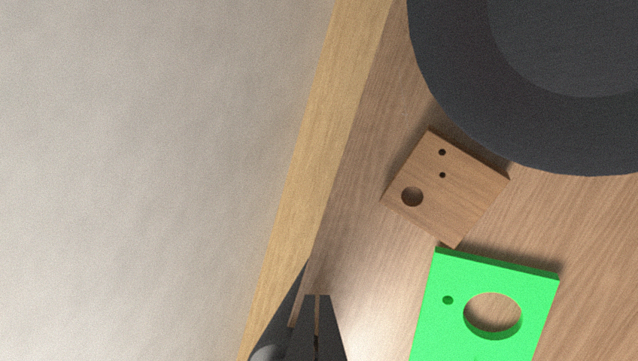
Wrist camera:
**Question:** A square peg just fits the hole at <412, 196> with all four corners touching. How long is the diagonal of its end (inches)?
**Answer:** 0.6 inches

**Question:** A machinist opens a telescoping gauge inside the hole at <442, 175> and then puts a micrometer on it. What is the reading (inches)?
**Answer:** 0.2 inches

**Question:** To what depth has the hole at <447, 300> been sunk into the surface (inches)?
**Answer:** 0.3 inches

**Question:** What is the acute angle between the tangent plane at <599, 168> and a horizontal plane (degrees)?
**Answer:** 14 degrees

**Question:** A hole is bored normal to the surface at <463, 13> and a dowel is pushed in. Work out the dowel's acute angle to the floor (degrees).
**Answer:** 71 degrees

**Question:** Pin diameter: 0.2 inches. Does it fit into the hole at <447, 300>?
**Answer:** Yep

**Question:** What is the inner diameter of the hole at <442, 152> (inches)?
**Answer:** 0.2 inches

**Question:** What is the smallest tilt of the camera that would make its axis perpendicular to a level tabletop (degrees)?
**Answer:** 25 degrees

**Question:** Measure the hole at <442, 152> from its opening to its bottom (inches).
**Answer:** 0.4 inches

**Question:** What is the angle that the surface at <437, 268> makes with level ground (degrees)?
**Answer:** 0 degrees

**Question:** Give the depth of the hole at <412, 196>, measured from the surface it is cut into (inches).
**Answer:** 0.3 inches

